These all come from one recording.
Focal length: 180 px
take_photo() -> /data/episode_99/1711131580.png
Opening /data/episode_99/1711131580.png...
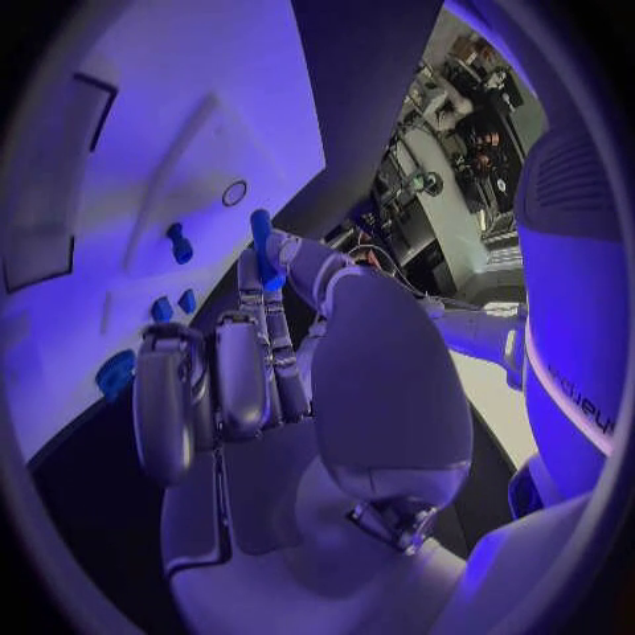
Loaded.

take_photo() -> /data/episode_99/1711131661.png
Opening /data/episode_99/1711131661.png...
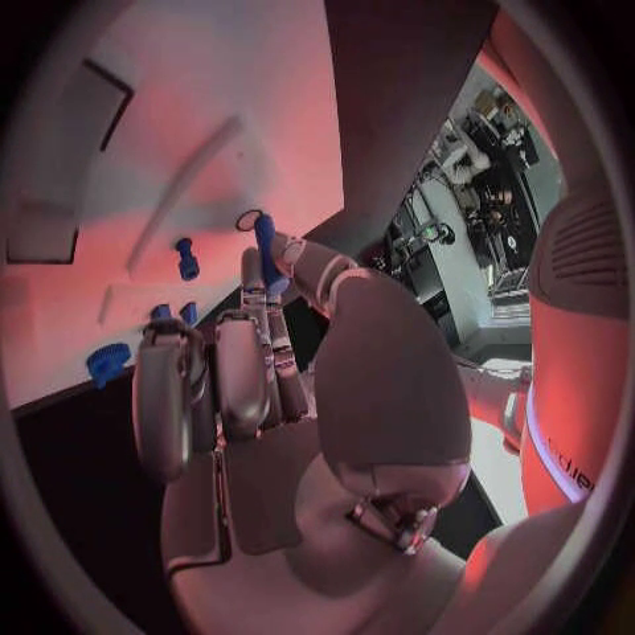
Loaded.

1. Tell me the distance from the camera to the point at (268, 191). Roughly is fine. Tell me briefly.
About 11 centimetres from the camera.
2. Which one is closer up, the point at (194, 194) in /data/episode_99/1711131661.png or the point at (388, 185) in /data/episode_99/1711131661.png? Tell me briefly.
The point at (194, 194) in /data/episode_99/1711131661.png is closest.
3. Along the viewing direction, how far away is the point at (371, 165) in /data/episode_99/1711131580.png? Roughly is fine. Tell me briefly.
30 centimetres from the camera.
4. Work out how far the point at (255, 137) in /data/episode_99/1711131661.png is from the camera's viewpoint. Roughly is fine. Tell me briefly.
Somewhere near 7 centimetres.
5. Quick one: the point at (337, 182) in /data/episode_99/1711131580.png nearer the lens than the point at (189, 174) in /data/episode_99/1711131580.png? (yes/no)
No.
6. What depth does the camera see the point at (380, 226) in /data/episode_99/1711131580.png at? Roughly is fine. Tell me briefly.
55 centimetres from the camera.
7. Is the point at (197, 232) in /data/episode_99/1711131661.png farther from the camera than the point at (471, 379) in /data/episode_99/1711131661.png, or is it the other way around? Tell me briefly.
The point at (471, 379) in /data/episode_99/1711131661.png, I'd say.
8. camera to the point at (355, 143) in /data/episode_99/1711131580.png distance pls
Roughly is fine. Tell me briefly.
It's 19 centimetres away.
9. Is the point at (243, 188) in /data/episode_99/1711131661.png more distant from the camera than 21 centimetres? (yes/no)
No.
